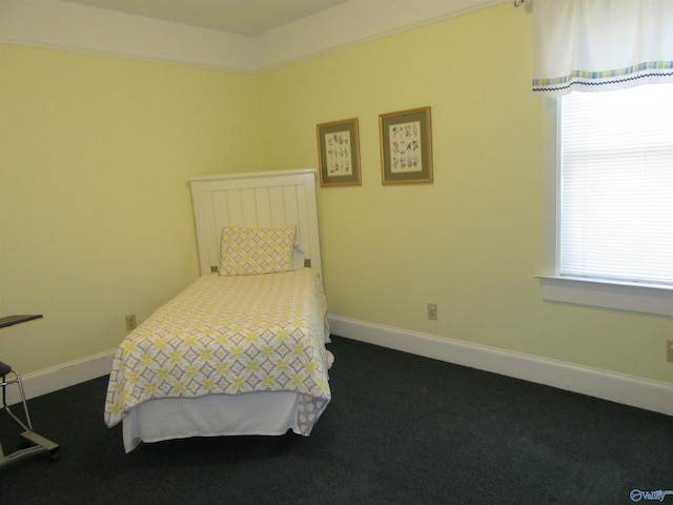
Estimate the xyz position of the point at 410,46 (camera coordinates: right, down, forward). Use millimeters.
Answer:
(497, -1378, 3150)

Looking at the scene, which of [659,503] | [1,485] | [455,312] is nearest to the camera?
[659,503]

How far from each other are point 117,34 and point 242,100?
1.10m

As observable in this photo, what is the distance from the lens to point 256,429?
241 centimetres

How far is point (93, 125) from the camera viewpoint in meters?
3.31

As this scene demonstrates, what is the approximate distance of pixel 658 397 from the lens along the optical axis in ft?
7.98

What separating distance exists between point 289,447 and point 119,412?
85 cm

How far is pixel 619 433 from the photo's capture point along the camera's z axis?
2289 mm

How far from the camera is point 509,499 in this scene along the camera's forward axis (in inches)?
75.3

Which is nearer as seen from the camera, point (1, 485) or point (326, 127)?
point (1, 485)

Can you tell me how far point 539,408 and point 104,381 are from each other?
2.86 m

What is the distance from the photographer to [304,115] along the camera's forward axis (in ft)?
12.8

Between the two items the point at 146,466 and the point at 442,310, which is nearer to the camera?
the point at 146,466

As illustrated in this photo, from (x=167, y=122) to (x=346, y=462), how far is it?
2.84m

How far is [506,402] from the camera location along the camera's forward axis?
105 inches

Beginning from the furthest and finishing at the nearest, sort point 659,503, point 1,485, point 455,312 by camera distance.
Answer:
point 455,312
point 1,485
point 659,503

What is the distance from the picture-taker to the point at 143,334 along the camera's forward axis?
2.35 metres

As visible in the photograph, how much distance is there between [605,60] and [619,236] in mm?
891

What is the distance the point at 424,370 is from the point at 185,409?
157 centimetres

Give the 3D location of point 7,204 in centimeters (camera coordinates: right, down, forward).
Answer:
(-208, -30, 297)

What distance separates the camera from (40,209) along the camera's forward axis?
3100mm

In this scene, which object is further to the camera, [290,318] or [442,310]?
[442,310]

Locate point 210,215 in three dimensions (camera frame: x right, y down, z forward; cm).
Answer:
(-101, -30, 376)
